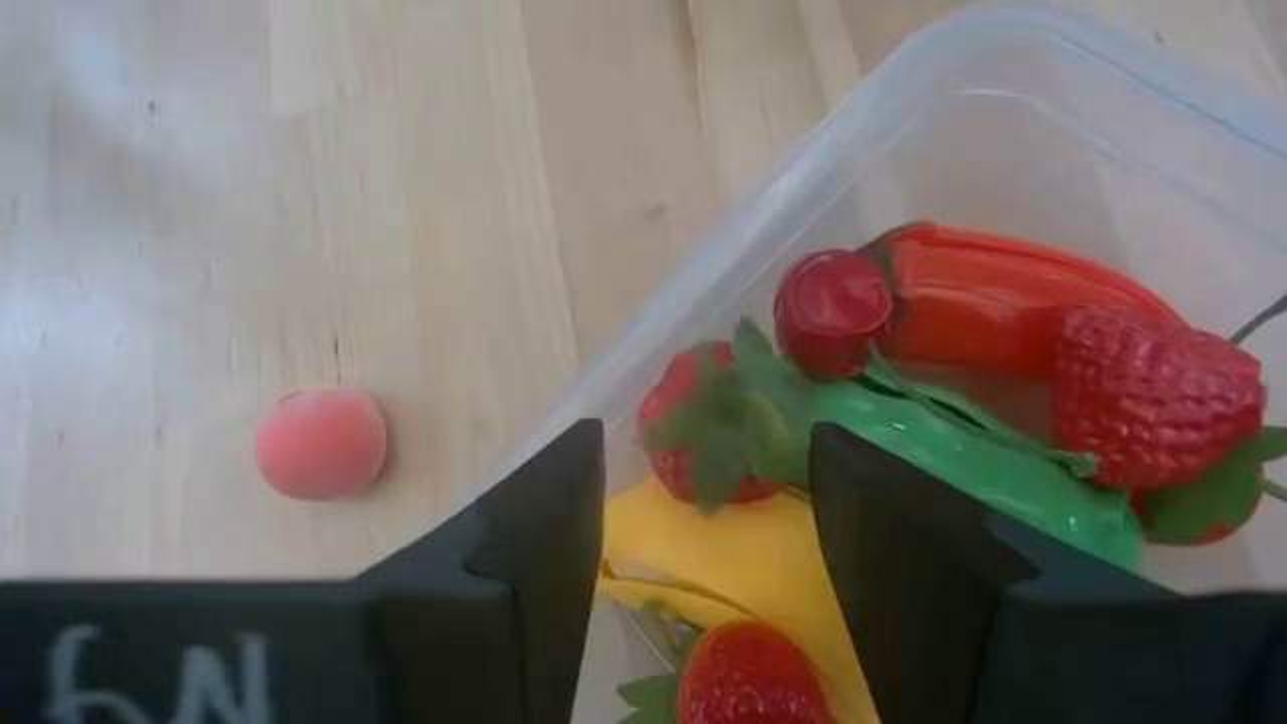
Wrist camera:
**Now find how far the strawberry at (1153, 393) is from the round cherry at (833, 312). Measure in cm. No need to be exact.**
Around 6 cm.

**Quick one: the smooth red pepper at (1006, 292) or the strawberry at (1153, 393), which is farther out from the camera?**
The smooth red pepper.

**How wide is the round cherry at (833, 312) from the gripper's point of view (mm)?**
Around 22 mm.

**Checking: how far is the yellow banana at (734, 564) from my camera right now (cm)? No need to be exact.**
Around 13 cm.

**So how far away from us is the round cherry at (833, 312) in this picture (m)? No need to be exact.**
Around 0.13 m.

